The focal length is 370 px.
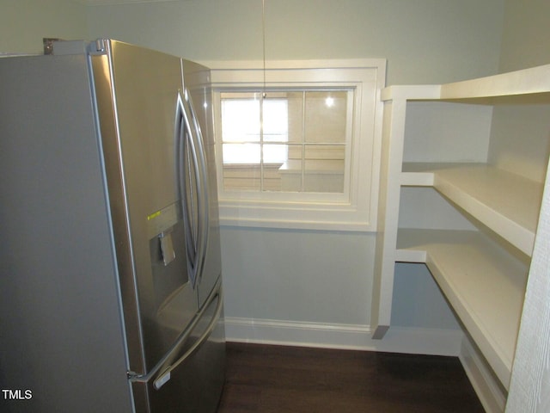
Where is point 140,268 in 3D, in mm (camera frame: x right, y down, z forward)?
(-429, 196, 1182)

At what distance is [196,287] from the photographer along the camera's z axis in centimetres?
157

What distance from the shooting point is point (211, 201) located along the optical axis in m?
1.75

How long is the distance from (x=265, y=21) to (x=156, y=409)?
1.92 metres

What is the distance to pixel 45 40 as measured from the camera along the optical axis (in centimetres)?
104

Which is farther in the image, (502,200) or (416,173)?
(416,173)

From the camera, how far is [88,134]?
106 centimetres

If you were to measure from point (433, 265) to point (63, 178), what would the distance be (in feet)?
5.32

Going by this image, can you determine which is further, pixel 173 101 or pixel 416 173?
pixel 416 173

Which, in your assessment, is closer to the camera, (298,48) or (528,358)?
(528,358)

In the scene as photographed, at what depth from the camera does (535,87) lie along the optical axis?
0.85 meters

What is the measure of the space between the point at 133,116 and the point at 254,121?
1.25 meters

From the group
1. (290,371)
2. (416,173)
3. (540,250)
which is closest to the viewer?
(540,250)

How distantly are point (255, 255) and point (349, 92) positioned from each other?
1158 millimetres

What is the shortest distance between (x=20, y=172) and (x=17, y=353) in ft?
2.09

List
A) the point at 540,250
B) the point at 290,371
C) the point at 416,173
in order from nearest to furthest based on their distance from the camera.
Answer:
the point at 540,250
the point at 416,173
the point at 290,371

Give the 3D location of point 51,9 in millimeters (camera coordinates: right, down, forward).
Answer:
(-1138, -1006, 1890)

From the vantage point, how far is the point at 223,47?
212 cm

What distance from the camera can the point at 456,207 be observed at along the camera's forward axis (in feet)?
7.00

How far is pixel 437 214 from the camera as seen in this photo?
2.19 m

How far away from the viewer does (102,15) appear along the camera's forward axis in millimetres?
2158

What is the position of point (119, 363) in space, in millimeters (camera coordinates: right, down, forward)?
(-521, 527, 1245)

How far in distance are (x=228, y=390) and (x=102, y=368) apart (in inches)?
41.1
